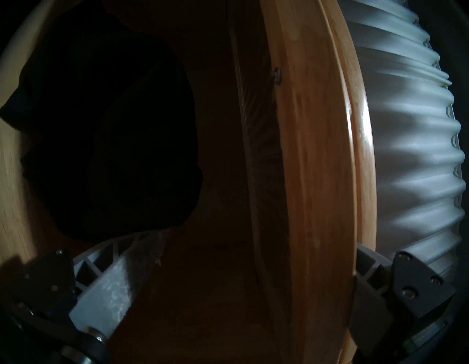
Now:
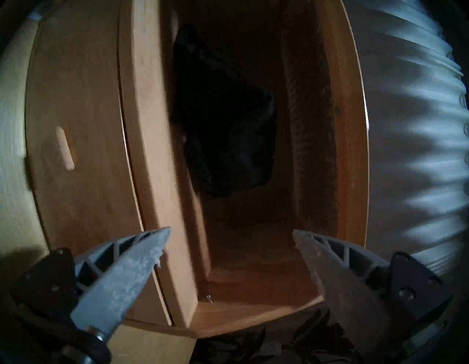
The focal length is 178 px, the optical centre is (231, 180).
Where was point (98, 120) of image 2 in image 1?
out of view
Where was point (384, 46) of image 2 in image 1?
[364, 62]
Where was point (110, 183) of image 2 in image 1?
out of view
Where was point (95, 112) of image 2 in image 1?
out of view
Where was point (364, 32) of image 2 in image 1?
hidden
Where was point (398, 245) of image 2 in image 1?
hidden
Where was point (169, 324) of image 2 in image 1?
out of view
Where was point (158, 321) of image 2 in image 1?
out of view
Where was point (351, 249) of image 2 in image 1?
on the gripper
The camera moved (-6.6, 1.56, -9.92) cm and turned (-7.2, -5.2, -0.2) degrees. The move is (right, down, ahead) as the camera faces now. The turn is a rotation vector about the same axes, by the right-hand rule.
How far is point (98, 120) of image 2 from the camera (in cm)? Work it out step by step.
Same point in image 1: out of view, so can't triangulate
Estimated depth ~ 12.2 cm
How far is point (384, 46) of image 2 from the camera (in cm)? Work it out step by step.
Same point in image 1: (364, 62)
Lens distortion: too large to triangulate
Estimated depth ~ 81.7 cm
